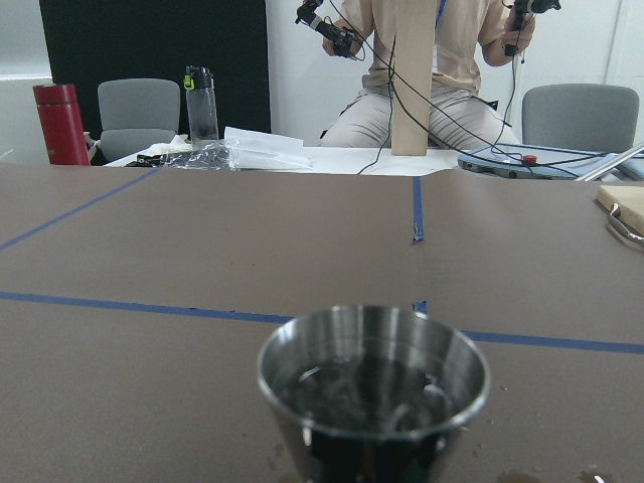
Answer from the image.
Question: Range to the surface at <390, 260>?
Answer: 42.3 cm.

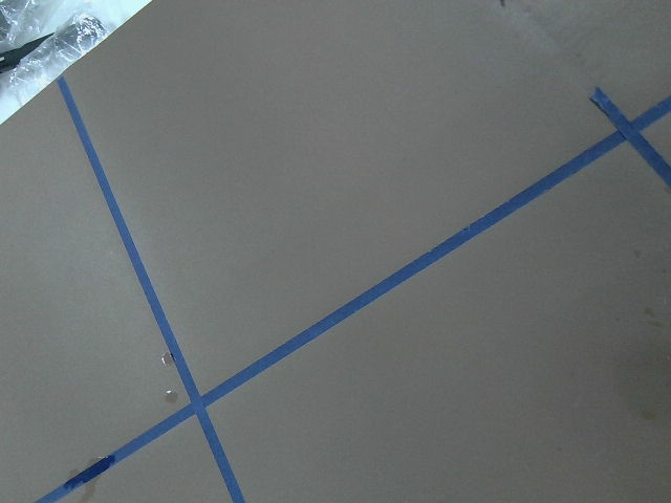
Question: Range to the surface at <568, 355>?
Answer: 34.1 cm.

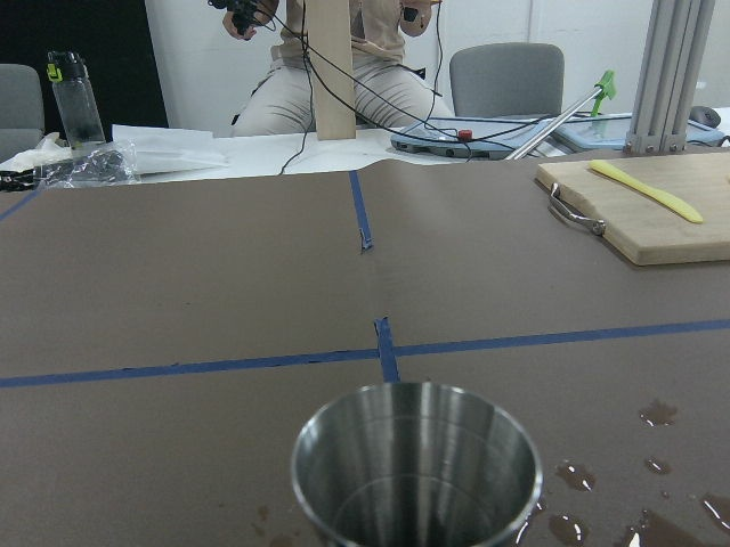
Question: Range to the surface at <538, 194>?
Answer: 58.2 cm.

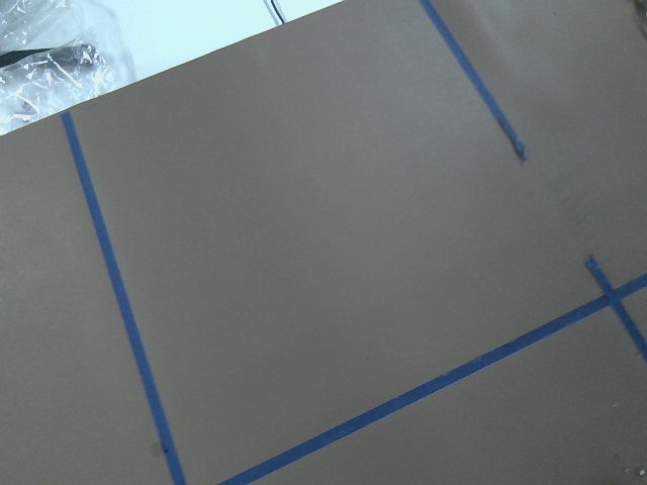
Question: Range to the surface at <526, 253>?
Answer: 43.9 cm.

